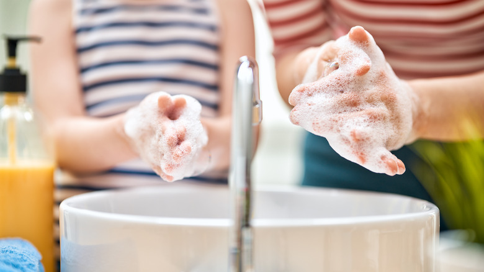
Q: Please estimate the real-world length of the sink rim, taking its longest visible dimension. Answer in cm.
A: 40.0 centimeters
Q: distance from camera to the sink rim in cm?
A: 71.1 centimeters
